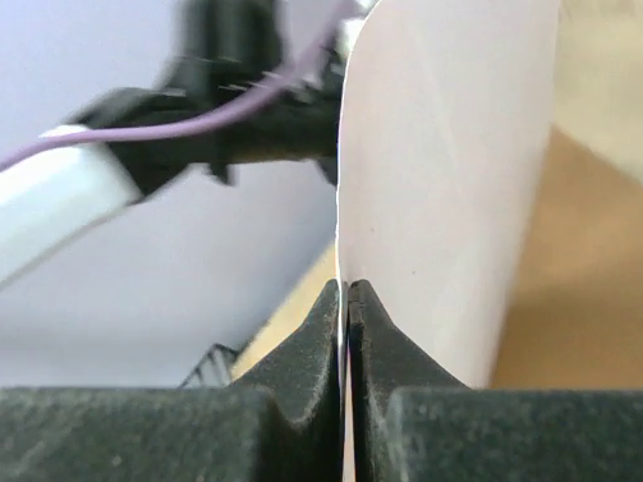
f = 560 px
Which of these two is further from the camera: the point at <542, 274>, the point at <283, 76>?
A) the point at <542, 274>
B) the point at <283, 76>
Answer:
A
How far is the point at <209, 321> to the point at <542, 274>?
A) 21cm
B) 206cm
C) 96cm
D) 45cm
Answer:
D
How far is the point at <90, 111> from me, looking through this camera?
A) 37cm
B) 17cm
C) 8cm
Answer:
A
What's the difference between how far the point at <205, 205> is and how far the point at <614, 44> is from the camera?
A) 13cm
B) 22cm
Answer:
A
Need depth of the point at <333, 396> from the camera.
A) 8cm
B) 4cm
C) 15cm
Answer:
A
